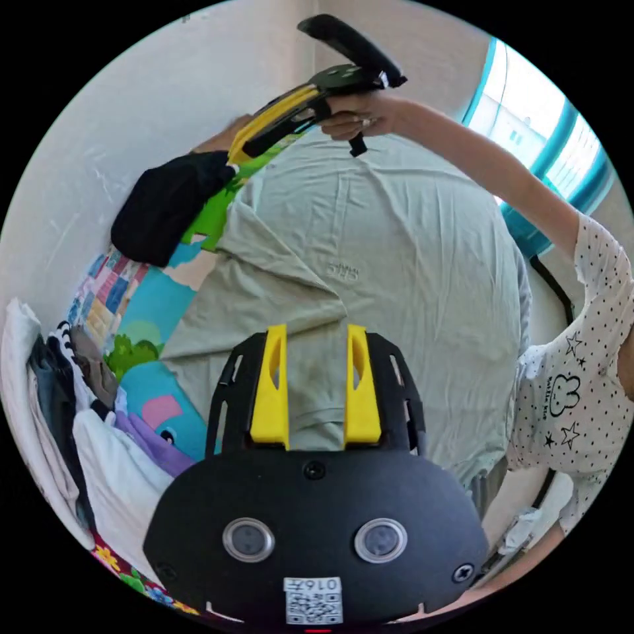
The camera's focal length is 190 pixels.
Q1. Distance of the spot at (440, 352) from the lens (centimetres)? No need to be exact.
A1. About 26 centimetres

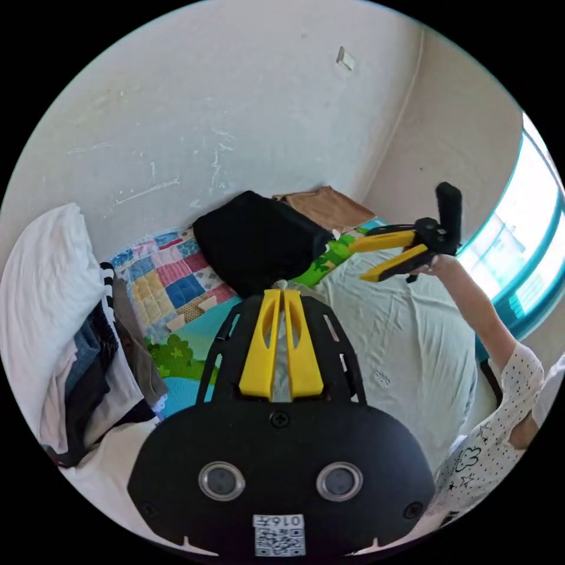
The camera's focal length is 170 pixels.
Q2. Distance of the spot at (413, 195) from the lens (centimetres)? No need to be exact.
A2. About 123 centimetres

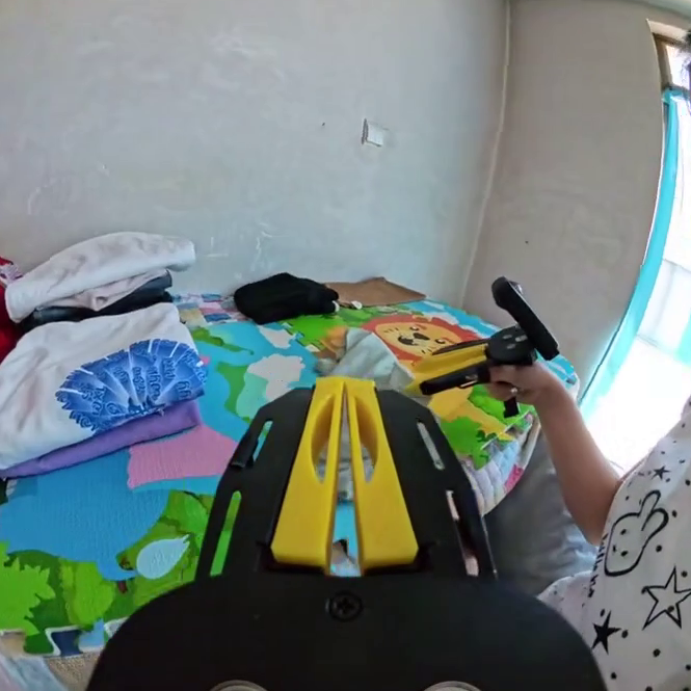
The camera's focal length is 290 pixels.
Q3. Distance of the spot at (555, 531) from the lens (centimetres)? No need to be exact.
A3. About 45 centimetres

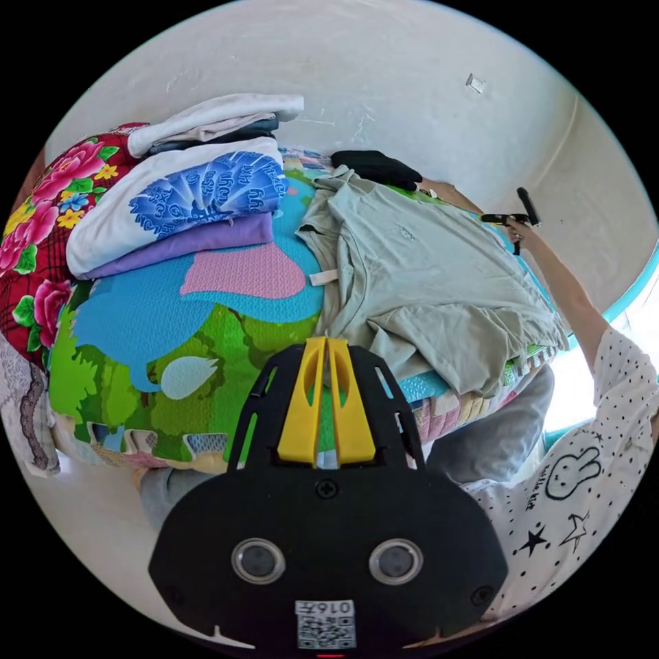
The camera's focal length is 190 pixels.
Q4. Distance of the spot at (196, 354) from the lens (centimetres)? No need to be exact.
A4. About 21 centimetres

